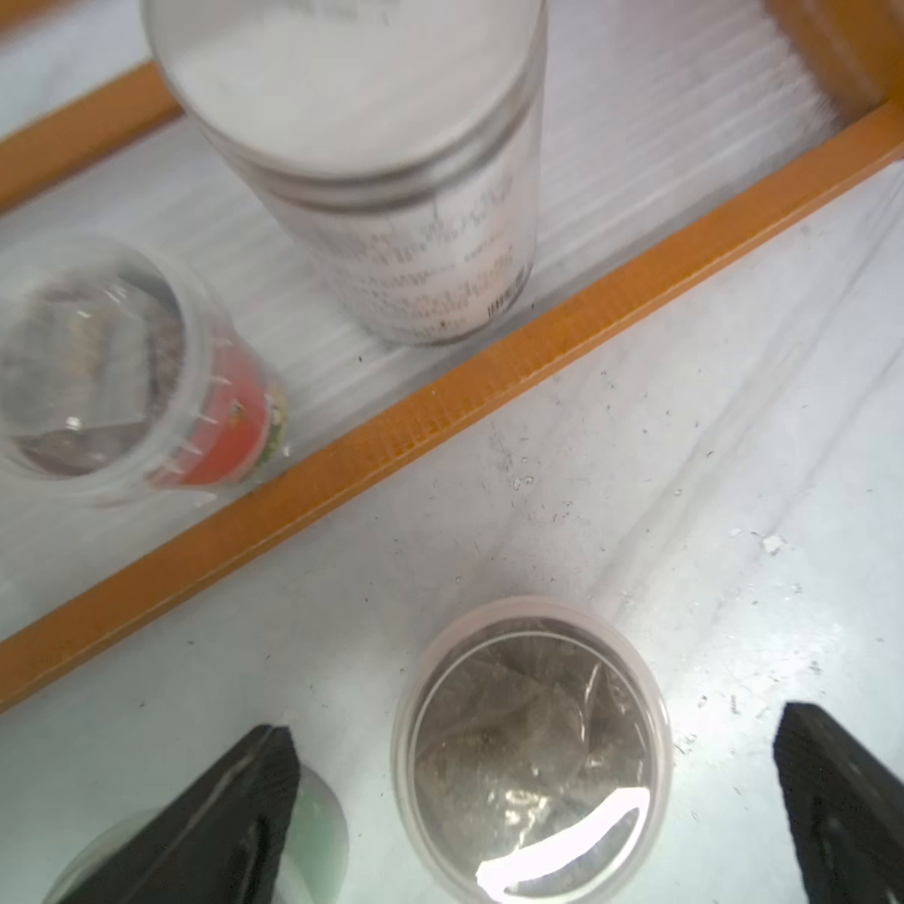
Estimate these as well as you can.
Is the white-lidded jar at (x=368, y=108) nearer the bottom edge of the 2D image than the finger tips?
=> no
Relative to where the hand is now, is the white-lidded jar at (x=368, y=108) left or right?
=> left
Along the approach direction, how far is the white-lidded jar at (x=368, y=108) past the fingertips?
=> 0.054 m
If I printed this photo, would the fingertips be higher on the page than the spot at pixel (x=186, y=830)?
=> yes
